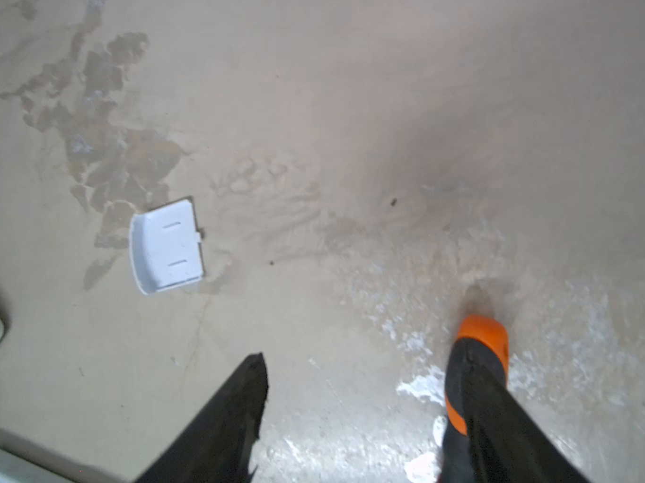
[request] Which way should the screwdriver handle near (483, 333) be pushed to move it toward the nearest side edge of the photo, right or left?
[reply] Right.
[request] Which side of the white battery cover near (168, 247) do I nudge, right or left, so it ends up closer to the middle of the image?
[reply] Left.
